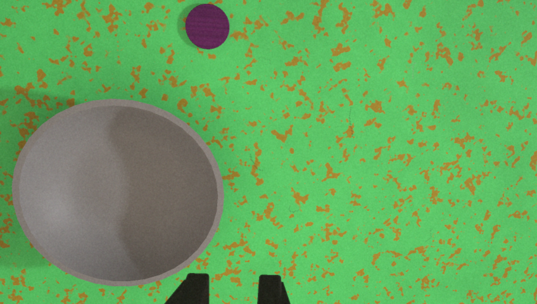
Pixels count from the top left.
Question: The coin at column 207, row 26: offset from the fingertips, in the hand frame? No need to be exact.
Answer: left: 2 centimetres; up: 8 centimetres; forward: 10 centimetres

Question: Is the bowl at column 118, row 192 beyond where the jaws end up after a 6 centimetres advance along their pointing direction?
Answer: yes

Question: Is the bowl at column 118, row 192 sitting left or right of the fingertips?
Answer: left

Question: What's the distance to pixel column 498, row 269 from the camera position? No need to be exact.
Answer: around 29 centimetres

